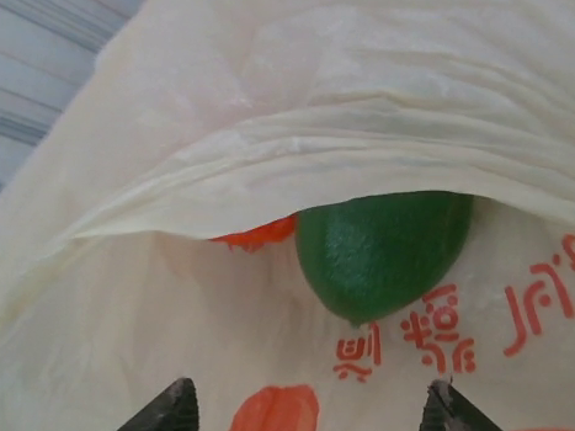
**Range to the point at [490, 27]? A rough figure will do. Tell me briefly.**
Depth: 19 centimeters.

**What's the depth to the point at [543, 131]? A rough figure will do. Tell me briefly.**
Its depth is about 16 centimeters.

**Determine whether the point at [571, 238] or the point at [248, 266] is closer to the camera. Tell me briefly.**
The point at [571, 238] is closest.

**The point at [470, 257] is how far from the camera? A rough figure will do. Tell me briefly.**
About 18 centimeters.

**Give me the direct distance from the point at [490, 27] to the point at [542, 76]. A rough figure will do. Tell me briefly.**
3 centimeters or so.

